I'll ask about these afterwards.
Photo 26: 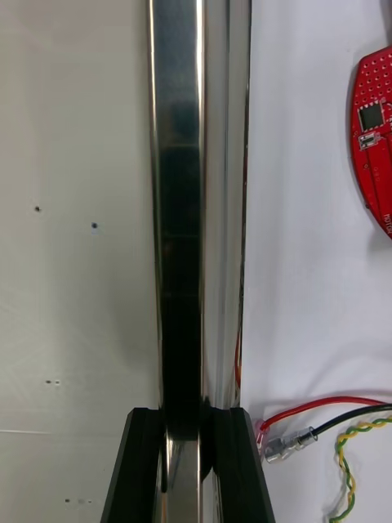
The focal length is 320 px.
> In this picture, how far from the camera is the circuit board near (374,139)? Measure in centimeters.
approximately 9.0 cm
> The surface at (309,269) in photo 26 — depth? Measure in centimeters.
approximately 10.1 cm
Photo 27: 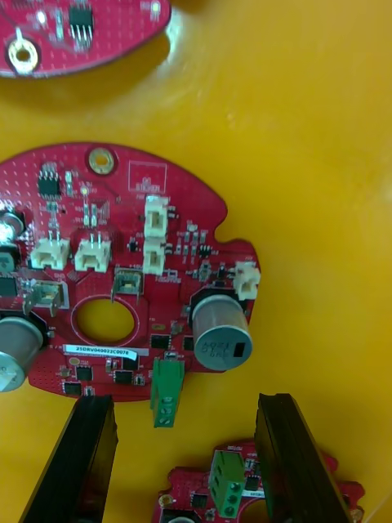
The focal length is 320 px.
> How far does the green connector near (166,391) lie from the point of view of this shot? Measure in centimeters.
approximately 10.1 cm
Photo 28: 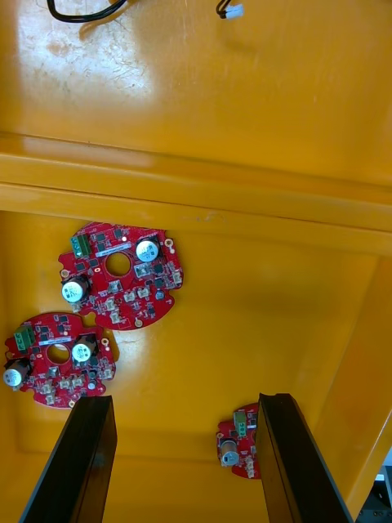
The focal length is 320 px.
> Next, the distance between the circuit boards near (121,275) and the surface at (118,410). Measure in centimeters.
approximately 14.5 cm
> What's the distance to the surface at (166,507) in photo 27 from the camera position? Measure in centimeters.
approximately 13.0 cm
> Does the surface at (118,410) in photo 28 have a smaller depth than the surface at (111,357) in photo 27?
nope
